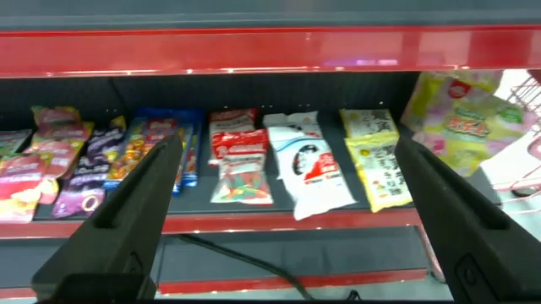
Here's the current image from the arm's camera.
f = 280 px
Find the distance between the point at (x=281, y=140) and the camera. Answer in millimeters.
553 mm

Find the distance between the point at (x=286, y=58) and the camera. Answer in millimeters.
254 mm

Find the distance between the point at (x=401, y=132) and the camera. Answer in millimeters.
643 mm

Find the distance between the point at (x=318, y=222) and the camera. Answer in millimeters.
535 mm

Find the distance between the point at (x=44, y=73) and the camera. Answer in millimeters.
248 mm

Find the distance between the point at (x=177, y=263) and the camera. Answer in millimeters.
821 mm

